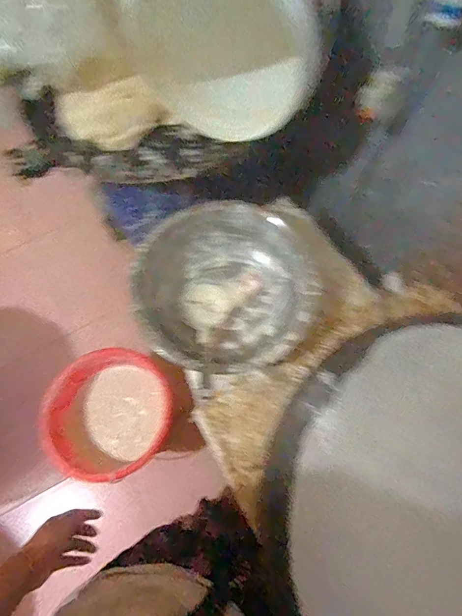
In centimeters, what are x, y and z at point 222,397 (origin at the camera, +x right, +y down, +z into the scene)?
(-1.8, 19.7, 79.8)

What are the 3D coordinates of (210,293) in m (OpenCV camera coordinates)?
(-0.052, -0.036, 0.904)

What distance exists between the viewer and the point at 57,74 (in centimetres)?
78.8

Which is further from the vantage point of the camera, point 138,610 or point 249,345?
point 249,345

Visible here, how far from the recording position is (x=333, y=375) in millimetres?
523

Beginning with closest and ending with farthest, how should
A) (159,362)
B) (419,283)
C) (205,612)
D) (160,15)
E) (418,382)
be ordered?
(205,612), (418,382), (160,15), (419,283), (159,362)

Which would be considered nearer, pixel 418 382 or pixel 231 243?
pixel 418 382

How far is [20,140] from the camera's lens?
89.0 cm

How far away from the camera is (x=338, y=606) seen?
1.728ft

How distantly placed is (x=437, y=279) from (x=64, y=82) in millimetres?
951

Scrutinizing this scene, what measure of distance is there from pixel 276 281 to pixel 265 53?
507mm

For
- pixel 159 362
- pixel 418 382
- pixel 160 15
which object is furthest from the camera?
pixel 159 362

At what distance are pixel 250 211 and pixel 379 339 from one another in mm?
471

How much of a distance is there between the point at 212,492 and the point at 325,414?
36.65 inches

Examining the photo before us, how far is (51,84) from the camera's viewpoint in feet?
2.62

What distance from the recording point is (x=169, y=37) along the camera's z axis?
0.78 meters

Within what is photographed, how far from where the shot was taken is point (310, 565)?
1.840ft

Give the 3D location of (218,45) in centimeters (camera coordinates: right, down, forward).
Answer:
(-2.8, -57.8, 80.0)

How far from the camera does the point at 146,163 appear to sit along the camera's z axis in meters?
0.79

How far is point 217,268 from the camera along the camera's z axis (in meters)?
0.92

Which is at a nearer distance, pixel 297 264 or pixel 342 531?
pixel 342 531

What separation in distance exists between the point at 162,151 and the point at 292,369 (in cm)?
55.0

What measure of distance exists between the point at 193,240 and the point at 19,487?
3.522 feet
